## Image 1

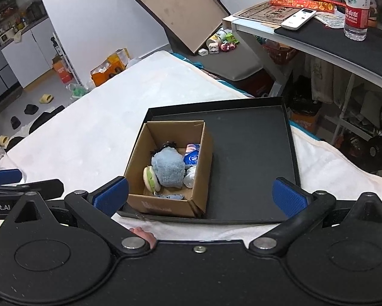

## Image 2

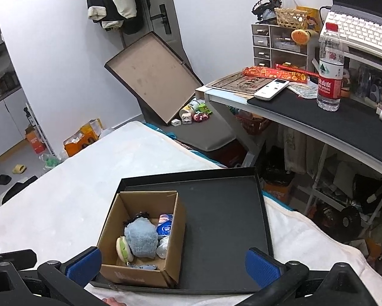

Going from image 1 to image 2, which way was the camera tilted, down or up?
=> up
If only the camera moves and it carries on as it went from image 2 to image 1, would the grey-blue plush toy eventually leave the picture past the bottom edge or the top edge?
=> the top edge
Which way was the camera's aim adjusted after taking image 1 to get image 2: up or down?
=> up
